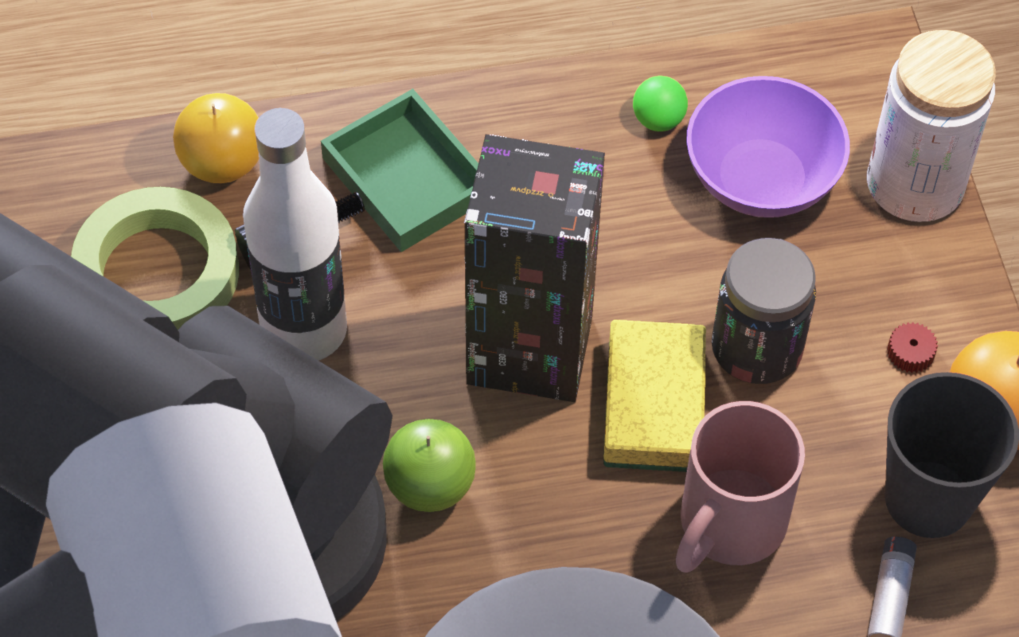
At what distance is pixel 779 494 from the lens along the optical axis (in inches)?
57.72

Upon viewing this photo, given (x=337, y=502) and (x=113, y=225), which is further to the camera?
(x=113, y=225)

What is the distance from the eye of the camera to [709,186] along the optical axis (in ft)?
5.404

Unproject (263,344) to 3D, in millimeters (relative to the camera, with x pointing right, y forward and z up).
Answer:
(-146, 1402, -15)

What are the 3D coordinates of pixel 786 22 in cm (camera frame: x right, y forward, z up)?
(32.2, 275.1, 34.4)

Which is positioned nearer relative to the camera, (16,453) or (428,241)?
(16,453)

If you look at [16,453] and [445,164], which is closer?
[16,453]

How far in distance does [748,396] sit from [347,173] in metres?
0.326

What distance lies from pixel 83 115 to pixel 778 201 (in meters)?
1.202

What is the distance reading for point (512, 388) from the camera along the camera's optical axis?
1.603 metres

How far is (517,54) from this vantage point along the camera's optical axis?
2722 mm

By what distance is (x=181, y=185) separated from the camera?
1.694m

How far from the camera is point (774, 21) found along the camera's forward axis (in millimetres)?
2752

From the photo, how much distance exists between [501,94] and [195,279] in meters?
0.269

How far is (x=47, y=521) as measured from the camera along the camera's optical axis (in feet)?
5.092

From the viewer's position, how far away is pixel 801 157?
170.5 centimetres

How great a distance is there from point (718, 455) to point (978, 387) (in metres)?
0.175
